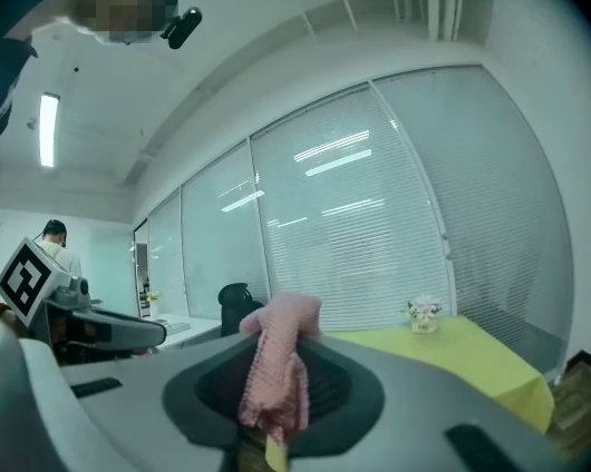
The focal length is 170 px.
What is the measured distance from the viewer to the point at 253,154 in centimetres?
134.0

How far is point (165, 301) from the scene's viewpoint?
5.479 feet

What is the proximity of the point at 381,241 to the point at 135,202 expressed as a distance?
160.04 inches

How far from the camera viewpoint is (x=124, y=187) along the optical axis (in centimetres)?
242.3

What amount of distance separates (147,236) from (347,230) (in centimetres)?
280.4

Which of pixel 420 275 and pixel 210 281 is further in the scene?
pixel 210 281

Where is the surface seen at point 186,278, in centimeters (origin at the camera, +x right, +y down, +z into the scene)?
(-113.8, 44.4, 151.4)

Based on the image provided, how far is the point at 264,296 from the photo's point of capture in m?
1.12

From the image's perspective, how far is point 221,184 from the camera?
144.2cm

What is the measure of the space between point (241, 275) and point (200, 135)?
5.867ft

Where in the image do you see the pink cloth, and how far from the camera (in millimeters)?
(274,373), 69 millimeters

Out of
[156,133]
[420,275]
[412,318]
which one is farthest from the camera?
[156,133]

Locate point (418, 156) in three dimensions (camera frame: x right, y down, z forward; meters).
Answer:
(0.728, -0.472, 0.847)

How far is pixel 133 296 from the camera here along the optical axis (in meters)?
2.15

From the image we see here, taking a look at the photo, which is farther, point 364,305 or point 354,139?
point 354,139

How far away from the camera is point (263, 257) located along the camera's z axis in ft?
3.79

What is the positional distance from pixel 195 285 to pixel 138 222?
214.8cm

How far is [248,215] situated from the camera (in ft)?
4.15
